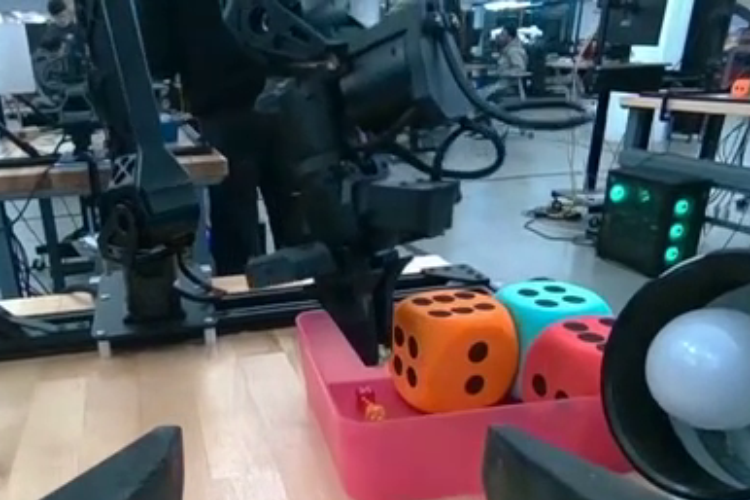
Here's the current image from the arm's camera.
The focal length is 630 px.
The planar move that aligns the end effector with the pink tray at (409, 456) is 6.6 cm right and 14.5 cm down.
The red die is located 36.8 cm from the end effector's fingertips.
